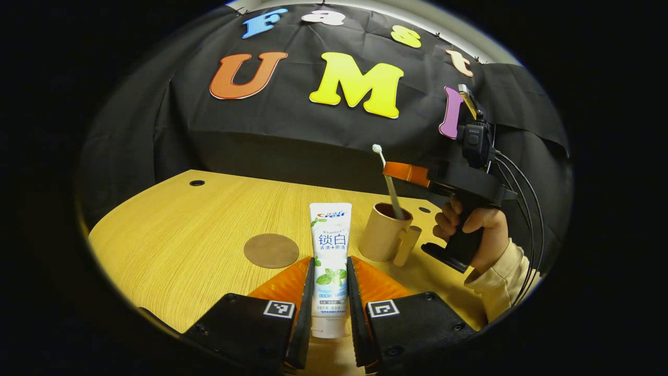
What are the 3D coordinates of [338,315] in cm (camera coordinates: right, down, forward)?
(0.5, 10.5, 9.1)

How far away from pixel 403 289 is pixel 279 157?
54.6cm

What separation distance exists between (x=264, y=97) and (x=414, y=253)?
0.67m

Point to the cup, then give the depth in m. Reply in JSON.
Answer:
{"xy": [383, 232], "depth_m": 0.230}

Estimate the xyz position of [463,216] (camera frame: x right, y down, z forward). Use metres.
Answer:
(0.151, 0.033, 0.144)

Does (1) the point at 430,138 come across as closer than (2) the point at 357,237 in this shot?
No

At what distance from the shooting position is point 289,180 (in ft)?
1.89

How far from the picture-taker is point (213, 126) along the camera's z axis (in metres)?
0.45

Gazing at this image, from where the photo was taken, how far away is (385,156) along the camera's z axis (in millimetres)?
590

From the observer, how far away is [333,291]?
10.5cm

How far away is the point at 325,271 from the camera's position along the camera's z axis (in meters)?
0.12

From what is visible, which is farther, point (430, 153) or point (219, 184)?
point (430, 153)

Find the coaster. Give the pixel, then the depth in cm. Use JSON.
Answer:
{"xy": [271, 250], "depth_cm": 23.8}

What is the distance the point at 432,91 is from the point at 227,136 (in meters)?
0.87

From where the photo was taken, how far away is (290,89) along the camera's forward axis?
0.47 metres

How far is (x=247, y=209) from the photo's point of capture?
1.143 ft

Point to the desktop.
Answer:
(172, 235)

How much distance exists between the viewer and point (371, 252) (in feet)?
0.82

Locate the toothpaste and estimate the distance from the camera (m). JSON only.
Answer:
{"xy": [331, 256], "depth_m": 0.127}

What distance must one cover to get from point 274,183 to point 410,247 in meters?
0.47

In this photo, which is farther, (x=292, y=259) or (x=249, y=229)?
(x=249, y=229)
